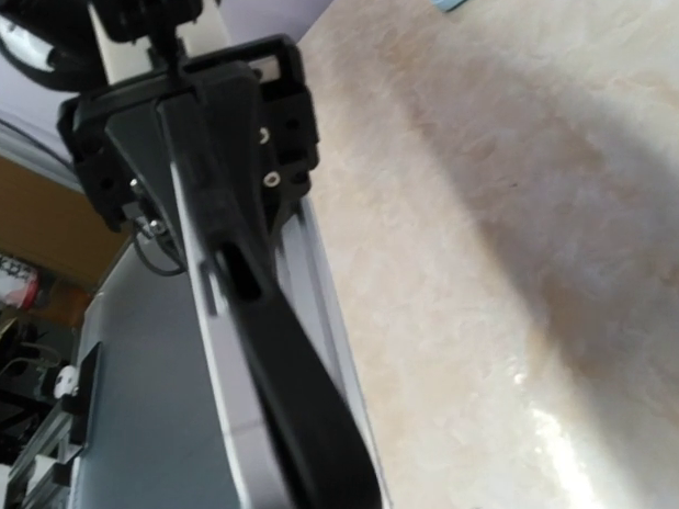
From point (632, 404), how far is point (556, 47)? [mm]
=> 217
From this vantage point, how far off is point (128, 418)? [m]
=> 0.583
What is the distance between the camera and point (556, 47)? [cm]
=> 31.7
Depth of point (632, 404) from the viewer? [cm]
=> 20.7
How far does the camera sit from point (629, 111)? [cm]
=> 26.1
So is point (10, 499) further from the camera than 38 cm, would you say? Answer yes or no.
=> yes
